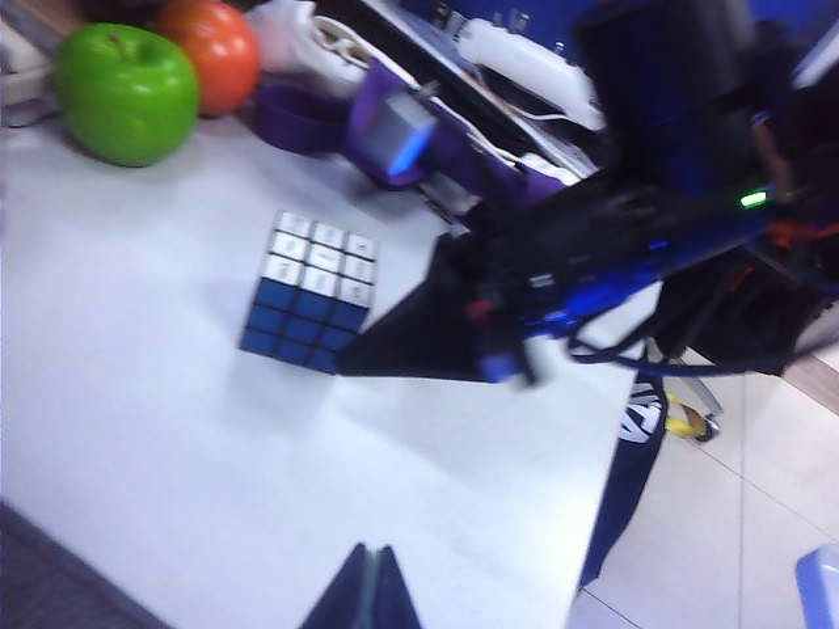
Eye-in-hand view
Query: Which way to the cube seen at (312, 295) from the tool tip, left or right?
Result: Hmm, left.
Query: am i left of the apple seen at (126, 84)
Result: No
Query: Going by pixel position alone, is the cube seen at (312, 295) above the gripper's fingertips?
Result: Yes.
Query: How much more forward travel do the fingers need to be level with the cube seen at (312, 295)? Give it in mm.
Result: Something like 192 millimetres.
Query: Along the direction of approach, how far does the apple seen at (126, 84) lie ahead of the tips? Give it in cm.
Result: Around 28.4 centimetres to go.
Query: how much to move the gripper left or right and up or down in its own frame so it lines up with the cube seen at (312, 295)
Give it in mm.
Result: It's 50 millimetres to the left and 52 millimetres down.
